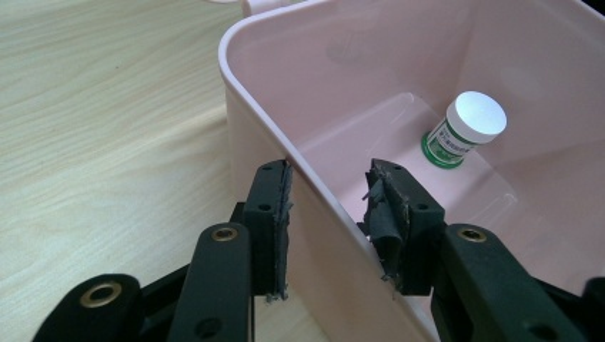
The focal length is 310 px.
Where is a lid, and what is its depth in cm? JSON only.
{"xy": [475, 113], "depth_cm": 22.4}
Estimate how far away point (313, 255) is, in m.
0.125
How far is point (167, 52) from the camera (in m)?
0.277
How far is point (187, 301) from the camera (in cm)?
5.3
